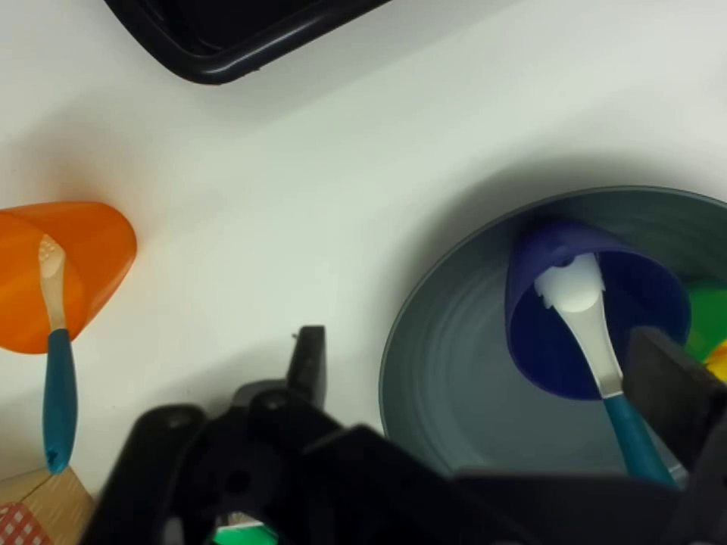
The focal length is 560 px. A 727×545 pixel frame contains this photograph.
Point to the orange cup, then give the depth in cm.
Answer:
(32,278), 32.9 cm

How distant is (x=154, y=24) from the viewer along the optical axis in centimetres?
27.6

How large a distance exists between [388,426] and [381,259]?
102 mm

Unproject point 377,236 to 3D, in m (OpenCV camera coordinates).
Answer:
(0.008, -0.022, 0.334)

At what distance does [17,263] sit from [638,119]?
356mm

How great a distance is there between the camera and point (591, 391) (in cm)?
26.5

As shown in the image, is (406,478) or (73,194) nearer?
(406,478)

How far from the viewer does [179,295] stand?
1.191 ft

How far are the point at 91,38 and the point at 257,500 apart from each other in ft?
0.964

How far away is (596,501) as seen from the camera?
0.089m

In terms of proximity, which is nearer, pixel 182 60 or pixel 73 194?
pixel 182 60

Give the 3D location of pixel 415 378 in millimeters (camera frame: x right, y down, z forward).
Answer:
(32, 66, 346)

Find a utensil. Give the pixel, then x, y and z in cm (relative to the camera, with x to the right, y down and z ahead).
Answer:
(594,348), at (10.8, 3.6, 25.9)

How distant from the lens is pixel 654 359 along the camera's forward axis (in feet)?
0.470

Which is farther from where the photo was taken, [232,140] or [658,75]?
[232,140]

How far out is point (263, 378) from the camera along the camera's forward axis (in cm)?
37.8

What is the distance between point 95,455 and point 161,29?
1.028 feet

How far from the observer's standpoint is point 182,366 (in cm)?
38.3

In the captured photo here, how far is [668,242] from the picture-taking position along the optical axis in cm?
30.9
